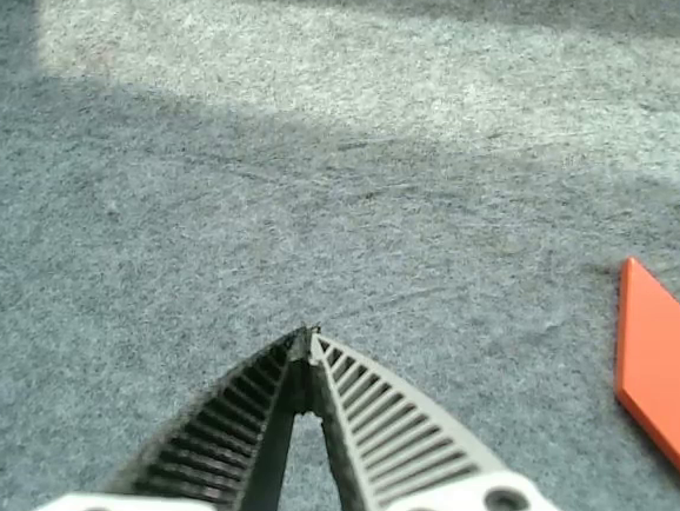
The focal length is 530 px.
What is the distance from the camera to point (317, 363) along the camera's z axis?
11.9 cm

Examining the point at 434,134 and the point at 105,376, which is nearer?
the point at 105,376

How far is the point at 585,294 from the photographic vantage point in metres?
0.190

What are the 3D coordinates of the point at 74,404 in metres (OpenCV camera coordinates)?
(-0.095, 0.053, 0.191)

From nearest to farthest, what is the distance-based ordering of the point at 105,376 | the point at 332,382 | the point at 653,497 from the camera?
the point at 332,382 → the point at 653,497 → the point at 105,376

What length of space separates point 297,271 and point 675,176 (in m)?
0.151

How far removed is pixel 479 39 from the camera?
0.247 meters

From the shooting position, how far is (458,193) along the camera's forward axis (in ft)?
0.697

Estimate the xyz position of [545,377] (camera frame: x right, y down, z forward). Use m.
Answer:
(0.069, 0.041, 0.179)

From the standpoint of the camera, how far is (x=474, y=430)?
0.175 metres

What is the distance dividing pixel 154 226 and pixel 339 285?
8.2 cm

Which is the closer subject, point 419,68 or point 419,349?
point 419,349

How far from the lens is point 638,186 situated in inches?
8.13

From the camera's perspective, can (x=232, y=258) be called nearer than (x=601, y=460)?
No

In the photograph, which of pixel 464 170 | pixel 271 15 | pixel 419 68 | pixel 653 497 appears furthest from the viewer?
pixel 271 15

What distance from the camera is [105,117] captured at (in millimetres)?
248

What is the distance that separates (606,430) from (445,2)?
20.2cm

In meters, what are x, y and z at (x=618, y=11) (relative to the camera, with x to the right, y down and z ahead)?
(0.128, -0.112, 0.246)

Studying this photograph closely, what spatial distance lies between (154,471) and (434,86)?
0.662 feet

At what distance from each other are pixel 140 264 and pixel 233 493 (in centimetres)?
15.1

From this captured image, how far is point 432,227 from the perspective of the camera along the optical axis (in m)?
0.207

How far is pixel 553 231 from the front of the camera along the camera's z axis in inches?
7.94

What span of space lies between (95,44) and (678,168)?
271 mm
